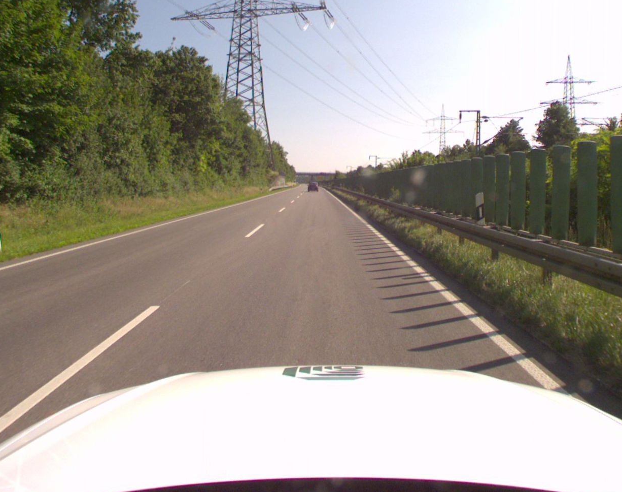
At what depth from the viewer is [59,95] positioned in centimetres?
1782

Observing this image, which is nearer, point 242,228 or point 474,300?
point 474,300

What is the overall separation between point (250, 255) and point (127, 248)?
3.37 meters

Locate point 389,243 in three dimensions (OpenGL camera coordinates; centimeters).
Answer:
(195, 9, -1221)

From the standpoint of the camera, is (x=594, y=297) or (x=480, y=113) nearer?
(x=594, y=297)

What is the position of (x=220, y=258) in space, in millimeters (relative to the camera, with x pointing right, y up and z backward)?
(-1835, -221, -10158)

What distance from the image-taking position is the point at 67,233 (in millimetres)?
14594

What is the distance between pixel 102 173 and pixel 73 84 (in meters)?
4.39

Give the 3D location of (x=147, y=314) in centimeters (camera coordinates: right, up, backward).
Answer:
(-191, -76, -593)

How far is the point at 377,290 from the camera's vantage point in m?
6.99

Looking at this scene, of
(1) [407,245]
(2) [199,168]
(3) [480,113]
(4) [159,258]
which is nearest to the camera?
(4) [159,258]

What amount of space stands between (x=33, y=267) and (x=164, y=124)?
23903 mm

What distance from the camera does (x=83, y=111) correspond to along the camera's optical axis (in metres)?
19.9

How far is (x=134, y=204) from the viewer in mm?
25075

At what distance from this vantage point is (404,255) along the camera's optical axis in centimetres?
1029

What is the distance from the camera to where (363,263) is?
9.44 meters

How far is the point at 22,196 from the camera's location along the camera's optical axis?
1628cm

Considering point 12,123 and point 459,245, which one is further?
point 12,123

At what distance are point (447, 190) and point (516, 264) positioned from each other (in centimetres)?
391

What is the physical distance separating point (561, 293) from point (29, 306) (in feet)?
21.7

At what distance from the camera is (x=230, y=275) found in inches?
327

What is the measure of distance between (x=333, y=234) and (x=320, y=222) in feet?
14.4

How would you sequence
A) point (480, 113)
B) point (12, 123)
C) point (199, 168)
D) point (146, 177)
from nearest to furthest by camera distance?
point (12, 123), point (146, 177), point (480, 113), point (199, 168)
